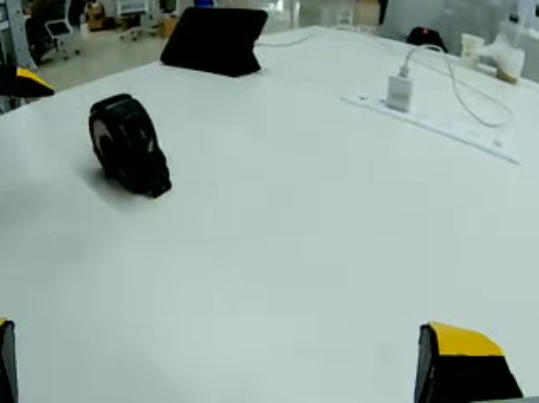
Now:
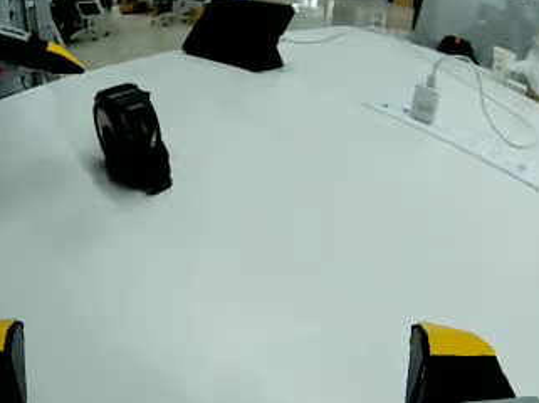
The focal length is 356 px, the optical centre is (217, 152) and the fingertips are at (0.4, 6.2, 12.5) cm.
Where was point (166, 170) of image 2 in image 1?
[165, 173]
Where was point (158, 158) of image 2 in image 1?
[156, 163]
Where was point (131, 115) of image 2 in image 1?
[129, 123]
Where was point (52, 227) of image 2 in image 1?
[58, 237]
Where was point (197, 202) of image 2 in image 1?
[194, 205]
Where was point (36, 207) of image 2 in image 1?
[38, 220]
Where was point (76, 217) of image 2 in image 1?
[76, 227]
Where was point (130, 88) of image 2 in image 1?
[124, 98]
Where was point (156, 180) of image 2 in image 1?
[156, 184]
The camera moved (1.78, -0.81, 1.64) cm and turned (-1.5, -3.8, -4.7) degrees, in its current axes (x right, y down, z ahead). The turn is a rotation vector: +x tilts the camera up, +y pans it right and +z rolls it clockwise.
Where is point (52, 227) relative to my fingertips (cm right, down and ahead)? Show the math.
Same point in image 1: (58, 237)
Lens distortion: large, but it has little effect on this depth
Corrected for the turn = (58, 237) rotated by (1.5, 3.8, 4.7) degrees = (81, 213)
Disparity in x = 81 - 52 = 29 px
Pixels from centre = 81 - 217 = -136 px
Depth = (focal length * move right - pixels from centre * move ahead) / disparity = (356 * 1.78 - (-136) * 1.64) / 29 = (633.68 - (-223.04)) / 29 = 856.72 / 29 = 29.5 cm
Right of the camera: about -15.0 cm
Down from the camera: about 6.9 cm
From the fingertips = (right, down, depth) - fingertips = (-15.0, 6.9, 29.5) - (0.4, 6.2, 12.5) = (-15.4, 0.7, 17.0) cm
Between the fingers? no
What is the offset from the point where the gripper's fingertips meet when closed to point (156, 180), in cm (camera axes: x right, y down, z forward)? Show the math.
Same point in image 1: (156, 184)
Lens distortion: small
Corrected for the turn = (156, 184) rotated by (1.5, 3.8, 4.7) degrees = (178, 170)
Disparity in x = 178 - 156 = 22 px
Pixels from centre = 178 - 217 = -39 px
Depth = (focal length * move right - pixels from centre * move ahead) / disparity = (356 * 1.78 - (-39) * 1.64) / 22 = (633.68 - (-63.96)) / 22 = 697.64 / 22 = 31.7 cm
Right of the camera = (x - centre x) * depth / focal length = (156 - 217) * 31.7 / 356 = -5.4 cm
Down from the camera = (y - centre y) * depth / focal length = (180 - 152) * 31.7 / 356 = 2.5 cm
From the fingertips = (right, down, depth) - fingertips = (-5.4, 2.5, 31.7) - (0.4, 6.2, 12.5) = (-5.8, -3.7, 19.2) cm
Between the fingers? no
